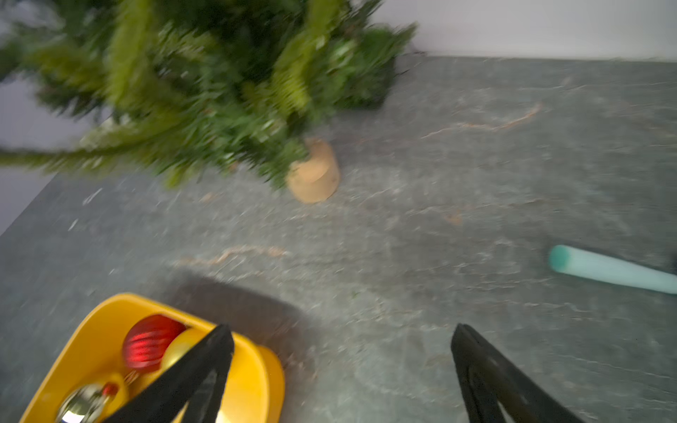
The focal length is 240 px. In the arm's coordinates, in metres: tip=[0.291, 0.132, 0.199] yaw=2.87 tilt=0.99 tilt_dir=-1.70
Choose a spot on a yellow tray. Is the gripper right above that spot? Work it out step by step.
Yellow tray: at (90, 357)
Going straight down, the gripper lands at: (376, 346)
Error right in the image ≈ -0.321 m
Error up in the image ≈ -0.014 m
Image right, in the arm's axes = (cos(yaw), sin(yaw)) = (cos(2.87), sin(2.87)) = (-0.963, 0.268)
Image up, in the arm's axes = (-sin(yaw), cos(yaw)) = (-0.268, -0.963)
Move = error right · image right + error up · image up = -0.321 · (-0.963, 0.268) + (-0.014) · (-0.268, -0.963) = (0.313, -0.073) m
New position = tip + move = (0.291, 0.132) + (0.313, -0.073) = (0.604, 0.059) m
Distance to move = √(0.313² + (-0.073)²) = 0.321 m
Lined up (within 0.02 m)? 0.321 ≥ 0.02, so no
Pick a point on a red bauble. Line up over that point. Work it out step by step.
Red bauble: at (151, 335)
Going straight down, the gripper lands at: (376, 346)
Error right in the image ≈ -0.239 m
Error up in the image ≈ 0.006 m
Image right, in the arm's axes = (cos(yaw), sin(yaw)) = (cos(2.87), sin(2.87)) = (-0.963, 0.268)
Image up, in the arm's axes = (-sin(yaw), cos(yaw)) = (-0.268, -0.963)
Move = error right · image right + error up · image up = -0.239 · (-0.963, 0.268) + 0.006 · (-0.268, -0.963) = (0.229, -0.070) m
New position = tip + move = (0.291, 0.132) + (0.229, -0.070) = (0.520, 0.062) m
Distance to move = √(0.229² + (-0.070)²) = 0.239 m
Already lined up (within 0.02 m)? 0.239 ≥ 0.02, so no
